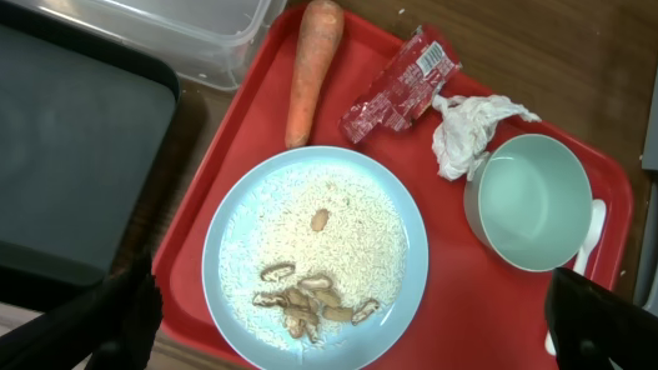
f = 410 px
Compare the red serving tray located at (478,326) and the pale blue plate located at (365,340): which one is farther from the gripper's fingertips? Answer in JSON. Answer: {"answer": "red serving tray"}
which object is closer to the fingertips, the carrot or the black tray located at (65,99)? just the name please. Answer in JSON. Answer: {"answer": "carrot"}
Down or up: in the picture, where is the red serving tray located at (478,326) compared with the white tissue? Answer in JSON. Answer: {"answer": "down"}
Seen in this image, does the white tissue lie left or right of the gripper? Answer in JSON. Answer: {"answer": "right"}
